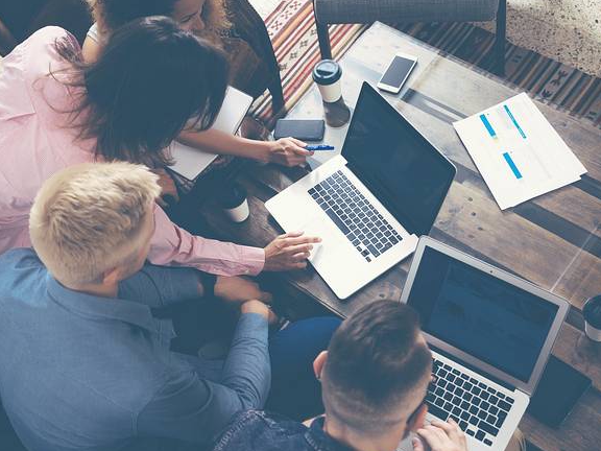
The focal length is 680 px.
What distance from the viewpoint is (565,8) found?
2.92 metres

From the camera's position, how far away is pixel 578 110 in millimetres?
2649

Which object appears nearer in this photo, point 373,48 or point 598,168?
point 598,168

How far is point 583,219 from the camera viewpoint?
1.68m

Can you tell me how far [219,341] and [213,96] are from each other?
0.80 meters

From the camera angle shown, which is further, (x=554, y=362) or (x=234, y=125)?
(x=234, y=125)

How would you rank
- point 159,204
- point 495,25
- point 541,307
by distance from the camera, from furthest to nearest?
point 495,25 > point 159,204 > point 541,307

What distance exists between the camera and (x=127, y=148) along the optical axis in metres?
1.68

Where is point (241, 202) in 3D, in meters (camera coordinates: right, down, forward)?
(-0.16, -0.06, 1.80)

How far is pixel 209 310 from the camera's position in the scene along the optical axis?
84.2 inches

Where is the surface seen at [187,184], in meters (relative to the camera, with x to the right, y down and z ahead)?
(-0.34, -0.12, 2.02)

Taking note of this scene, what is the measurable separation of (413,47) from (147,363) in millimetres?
1247

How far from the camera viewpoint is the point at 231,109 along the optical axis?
6.58 ft

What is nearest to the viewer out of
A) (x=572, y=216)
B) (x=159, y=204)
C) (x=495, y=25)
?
(x=572, y=216)

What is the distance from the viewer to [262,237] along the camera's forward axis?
1.84 m

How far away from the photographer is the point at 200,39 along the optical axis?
1664mm

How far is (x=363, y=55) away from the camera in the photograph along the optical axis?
2068 mm

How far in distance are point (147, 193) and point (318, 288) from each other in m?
0.51

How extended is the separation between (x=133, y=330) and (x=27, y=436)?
35cm

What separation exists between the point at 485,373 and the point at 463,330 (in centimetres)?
11

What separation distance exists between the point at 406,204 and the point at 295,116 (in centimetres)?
49

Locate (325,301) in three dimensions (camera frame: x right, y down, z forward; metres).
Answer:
(0.06, 0.19, 1.71)

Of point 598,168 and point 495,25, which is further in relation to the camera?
point 495,25
